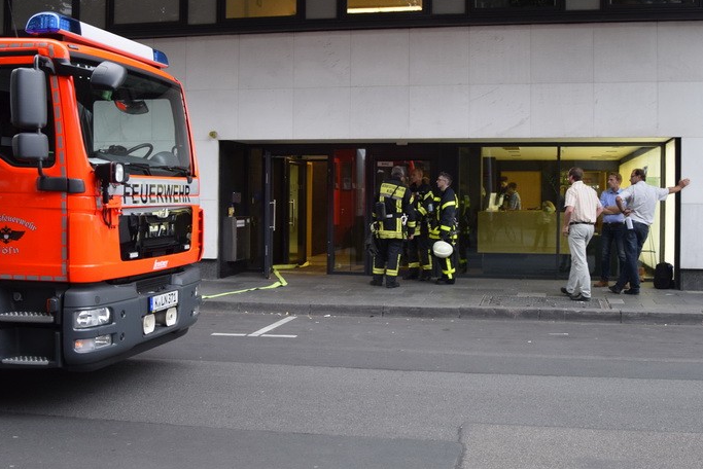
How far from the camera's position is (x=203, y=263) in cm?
1460

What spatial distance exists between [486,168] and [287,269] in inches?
182

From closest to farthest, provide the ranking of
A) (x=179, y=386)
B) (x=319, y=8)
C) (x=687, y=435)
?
(x=687, y=435) → (x=179, y=386) → (x=319, y=8)

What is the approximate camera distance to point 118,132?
6.13 meters

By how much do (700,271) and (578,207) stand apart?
2.91 m

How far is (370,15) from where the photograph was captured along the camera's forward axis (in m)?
13.9

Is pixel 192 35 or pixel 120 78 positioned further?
pixel 192 35

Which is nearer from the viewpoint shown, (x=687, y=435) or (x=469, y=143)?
(x=687, y=435)

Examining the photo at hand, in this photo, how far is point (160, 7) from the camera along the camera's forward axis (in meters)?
14.8

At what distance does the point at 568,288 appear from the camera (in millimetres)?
11998

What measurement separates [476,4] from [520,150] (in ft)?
9.16

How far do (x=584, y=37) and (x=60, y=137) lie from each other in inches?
397

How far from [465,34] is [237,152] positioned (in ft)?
16.4

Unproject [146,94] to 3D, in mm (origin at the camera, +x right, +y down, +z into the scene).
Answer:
(-1771, -1216, 6613)

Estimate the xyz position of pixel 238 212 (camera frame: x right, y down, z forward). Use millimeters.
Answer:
(-2233, -441, 15164)

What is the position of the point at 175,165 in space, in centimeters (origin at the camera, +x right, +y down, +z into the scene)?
(-157, -62, 685)

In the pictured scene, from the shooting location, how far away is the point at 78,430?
221 inches

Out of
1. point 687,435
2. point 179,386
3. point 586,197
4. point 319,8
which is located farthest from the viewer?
point 319,8

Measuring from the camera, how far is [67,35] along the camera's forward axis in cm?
589

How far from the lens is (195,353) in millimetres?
8315

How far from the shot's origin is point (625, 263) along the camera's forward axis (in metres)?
12.5

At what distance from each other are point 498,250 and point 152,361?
8328mm

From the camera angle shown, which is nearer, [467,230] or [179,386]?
[179,386]
